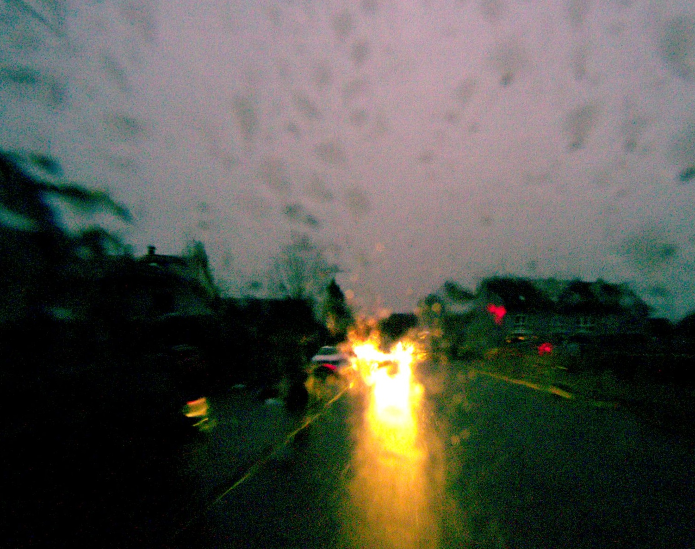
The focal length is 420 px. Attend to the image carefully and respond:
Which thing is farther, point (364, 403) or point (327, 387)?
point (327, 387)

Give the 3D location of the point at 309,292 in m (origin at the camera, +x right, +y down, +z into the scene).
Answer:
(-1.13, 0.61, 13.66)

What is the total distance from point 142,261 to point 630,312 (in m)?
60.1

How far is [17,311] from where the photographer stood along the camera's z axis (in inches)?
756

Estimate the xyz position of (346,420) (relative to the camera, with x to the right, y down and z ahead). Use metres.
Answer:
(-0.02, 3.36, 9.45)

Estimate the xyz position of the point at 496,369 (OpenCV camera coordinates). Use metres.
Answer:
(7.47, 4.68, 19.85)

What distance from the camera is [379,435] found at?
762 centimetres

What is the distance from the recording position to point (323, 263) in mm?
13841

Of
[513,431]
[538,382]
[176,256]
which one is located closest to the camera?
[513,431]

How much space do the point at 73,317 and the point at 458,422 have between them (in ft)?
67.5

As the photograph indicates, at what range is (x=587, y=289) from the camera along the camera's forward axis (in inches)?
2248

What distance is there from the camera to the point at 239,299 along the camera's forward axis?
59.6m

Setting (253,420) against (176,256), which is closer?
(253,420)

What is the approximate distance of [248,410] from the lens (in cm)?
1100

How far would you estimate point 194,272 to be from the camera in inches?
1557

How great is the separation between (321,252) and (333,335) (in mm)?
44310

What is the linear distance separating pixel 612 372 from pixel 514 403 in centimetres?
261

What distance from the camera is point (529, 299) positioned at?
2093 inches

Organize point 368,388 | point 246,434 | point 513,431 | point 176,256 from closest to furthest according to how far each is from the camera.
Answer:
point 513,431, point 246,434, point 368,388, point 176,256

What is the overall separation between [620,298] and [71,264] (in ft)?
208

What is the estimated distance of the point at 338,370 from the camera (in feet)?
68.3

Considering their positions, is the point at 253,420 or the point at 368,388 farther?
the point at 368,388

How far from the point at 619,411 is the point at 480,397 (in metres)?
4.76
